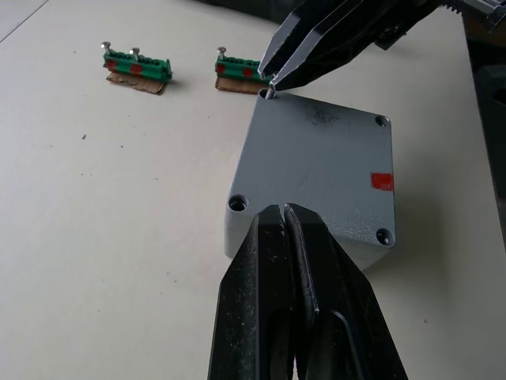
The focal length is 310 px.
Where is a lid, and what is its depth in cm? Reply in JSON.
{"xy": [315, 170], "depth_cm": 14.2}
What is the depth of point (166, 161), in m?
0.20
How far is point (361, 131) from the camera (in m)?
0.16
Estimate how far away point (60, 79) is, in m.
0.23
